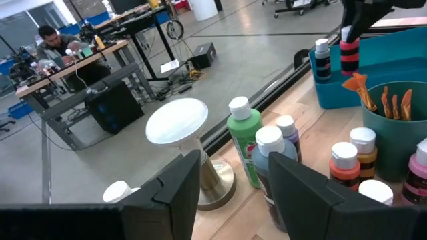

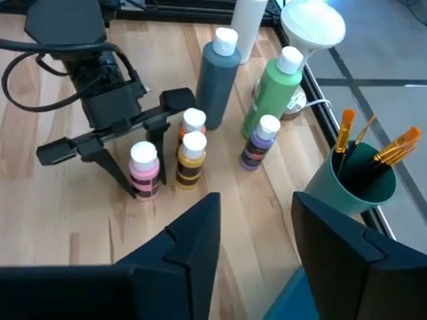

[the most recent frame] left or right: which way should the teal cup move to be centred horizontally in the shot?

Left

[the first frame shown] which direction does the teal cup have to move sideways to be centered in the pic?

Left

